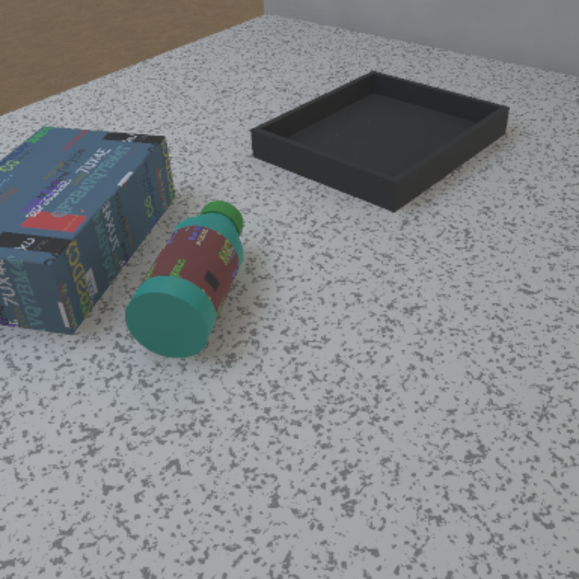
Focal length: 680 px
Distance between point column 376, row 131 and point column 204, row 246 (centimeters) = 26.8
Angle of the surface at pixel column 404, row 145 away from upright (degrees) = 90
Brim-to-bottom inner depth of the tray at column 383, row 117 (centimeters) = 2.0
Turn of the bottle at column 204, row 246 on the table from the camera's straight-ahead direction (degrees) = 13
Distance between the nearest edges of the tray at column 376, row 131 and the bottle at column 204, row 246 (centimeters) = 10.5
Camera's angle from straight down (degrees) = 52
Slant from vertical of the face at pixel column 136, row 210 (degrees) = 0
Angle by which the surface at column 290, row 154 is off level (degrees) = 90
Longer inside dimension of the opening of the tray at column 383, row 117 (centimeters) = 16.1
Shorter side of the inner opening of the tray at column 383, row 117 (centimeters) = 13.6
